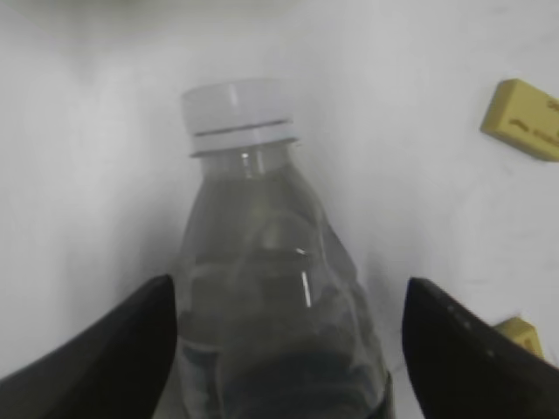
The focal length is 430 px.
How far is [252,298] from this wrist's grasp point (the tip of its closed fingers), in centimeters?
1.8

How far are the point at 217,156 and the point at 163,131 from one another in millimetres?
20

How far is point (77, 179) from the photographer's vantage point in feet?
0.48

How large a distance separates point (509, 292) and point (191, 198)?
14.0cm

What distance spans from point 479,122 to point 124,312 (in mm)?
150

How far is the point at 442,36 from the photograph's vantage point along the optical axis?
168mm

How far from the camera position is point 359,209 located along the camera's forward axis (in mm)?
169

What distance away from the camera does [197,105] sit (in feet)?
0.50

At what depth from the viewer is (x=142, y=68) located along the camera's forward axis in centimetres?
14.8

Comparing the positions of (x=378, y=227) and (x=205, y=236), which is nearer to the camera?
(x=205, y=236)

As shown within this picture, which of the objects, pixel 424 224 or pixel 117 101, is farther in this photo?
pixel 424 224

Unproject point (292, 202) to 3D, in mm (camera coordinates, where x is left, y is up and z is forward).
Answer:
(-5, -3, 157)

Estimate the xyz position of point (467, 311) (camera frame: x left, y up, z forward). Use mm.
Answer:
(-43, -27, 98)

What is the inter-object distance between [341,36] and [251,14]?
1.34 inches

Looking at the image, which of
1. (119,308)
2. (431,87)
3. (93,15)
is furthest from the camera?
(431,87)

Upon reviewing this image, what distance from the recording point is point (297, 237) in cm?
15.0

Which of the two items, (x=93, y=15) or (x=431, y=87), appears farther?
(x=431, y=87)

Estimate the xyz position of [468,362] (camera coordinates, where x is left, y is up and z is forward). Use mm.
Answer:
(-36, -32, 83)

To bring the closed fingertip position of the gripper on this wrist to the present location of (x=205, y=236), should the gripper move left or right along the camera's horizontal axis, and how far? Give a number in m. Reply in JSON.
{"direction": "left", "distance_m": 0.029}

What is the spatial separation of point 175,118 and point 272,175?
1.56 inches

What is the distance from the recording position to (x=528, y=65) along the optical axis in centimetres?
17.7

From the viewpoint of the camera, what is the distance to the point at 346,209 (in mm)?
168

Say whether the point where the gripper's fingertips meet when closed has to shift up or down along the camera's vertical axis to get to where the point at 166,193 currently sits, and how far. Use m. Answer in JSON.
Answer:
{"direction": "up", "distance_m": 0.035}

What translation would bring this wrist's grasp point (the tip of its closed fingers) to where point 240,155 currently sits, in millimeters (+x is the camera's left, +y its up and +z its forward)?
(17, 49, 34)

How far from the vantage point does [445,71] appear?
0.17 meters

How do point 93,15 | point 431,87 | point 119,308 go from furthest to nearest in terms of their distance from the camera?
point 431,87, point 93,15, point 119,308

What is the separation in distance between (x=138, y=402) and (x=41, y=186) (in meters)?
0.09
